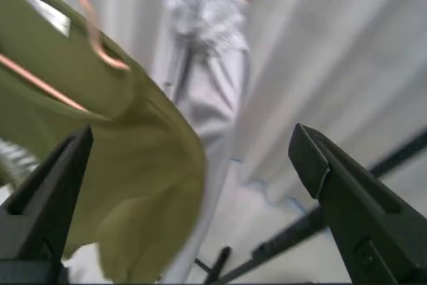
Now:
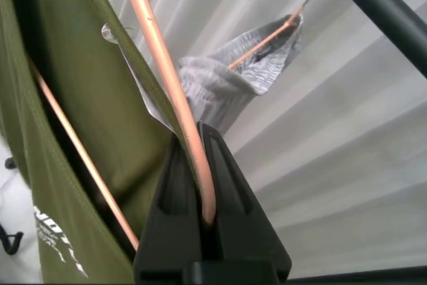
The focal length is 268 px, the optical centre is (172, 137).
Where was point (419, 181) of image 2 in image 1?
[424, 63]
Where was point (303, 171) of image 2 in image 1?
[309, 104]
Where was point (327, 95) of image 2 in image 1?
[303, 20]
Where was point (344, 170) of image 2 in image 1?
[347, 85]
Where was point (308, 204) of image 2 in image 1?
[327, 133]
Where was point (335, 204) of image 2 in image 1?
[352, 122]
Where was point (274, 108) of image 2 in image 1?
[257, 56]
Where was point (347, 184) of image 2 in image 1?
[356, 98]
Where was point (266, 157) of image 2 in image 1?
[269, 107]
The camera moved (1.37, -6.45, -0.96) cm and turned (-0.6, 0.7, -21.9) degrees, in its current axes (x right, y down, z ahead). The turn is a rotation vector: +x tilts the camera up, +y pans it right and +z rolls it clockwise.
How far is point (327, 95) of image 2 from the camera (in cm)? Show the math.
Match in image 1: (303, 20)
Lens distortion: small
Corrected for the turn = (303, 20) rotated by (0.6, -0.7, 21.9) degrees = (334, 74)
Shift in y = 74 - 95 = -21 px
Pixels from centre = 74 - 137 = -63 px
Depth = (focal length * move down - pixels from centre * move ahead) / shift = (268 * (-6.45) - (-63) * (-0.96)) / (-21) = (-1728.6 - 60.48) / (-21) = -1789.08 / (-21) = 85.2 cm
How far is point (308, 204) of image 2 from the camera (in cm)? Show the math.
Match in image 1: (327, 133)
Lens distortion: small
Corrected for the turn = (327, 133) rotated by (0.6, -0.7, 21.9) degrees = (314, 187)
Shift in y = 187 - 204 = -17 px
Pixels from centre = 187 - 137 = 50 px
Depth = (focal length * move down - pixels from centre * move ahead) / shift = (268 * (-6.45) - 50 * (-0.96)) / (-17) = (-1728.6 - (-48)) / (-17) = -1680.6 / (-17) = 98.9 cm
